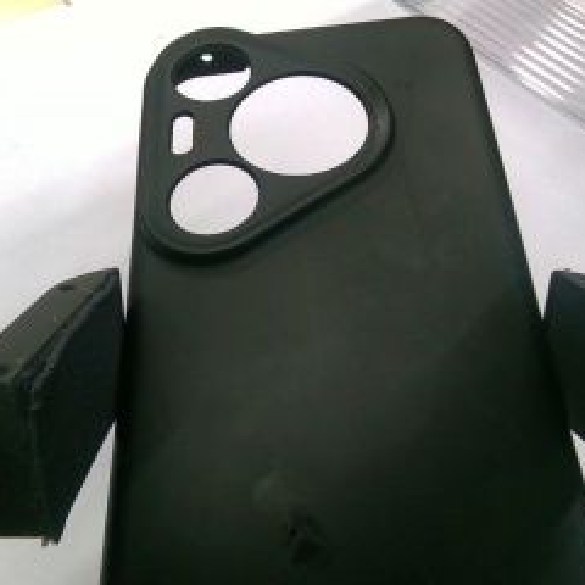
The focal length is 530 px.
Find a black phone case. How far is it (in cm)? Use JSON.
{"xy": [344, 454], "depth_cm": 8.2}
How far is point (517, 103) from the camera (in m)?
0.282
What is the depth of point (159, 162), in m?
0.102
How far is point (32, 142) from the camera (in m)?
0.235
